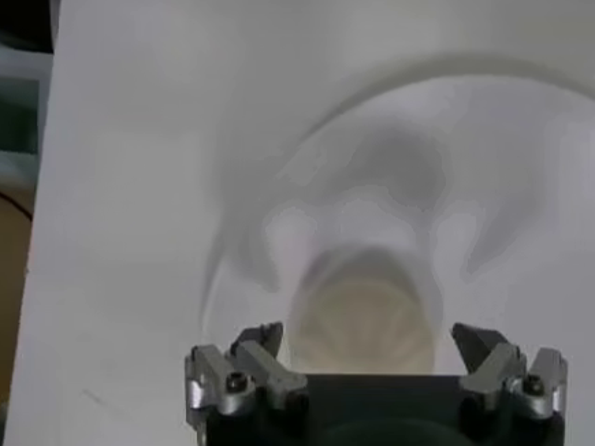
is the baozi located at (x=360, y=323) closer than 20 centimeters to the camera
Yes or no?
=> No
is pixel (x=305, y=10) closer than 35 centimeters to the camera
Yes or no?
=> Yes
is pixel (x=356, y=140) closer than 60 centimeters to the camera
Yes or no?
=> Yes
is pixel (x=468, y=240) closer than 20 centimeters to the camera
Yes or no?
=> No
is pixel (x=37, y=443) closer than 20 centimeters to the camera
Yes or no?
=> No
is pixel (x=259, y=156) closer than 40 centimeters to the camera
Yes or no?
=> Yes
